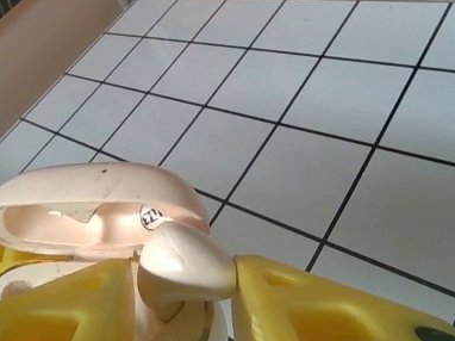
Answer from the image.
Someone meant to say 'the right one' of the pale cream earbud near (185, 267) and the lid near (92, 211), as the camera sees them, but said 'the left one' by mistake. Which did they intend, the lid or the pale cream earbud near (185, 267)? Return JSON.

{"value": "the pale cream earbud"}

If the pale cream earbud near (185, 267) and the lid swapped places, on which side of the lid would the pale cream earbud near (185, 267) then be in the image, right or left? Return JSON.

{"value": "left"}

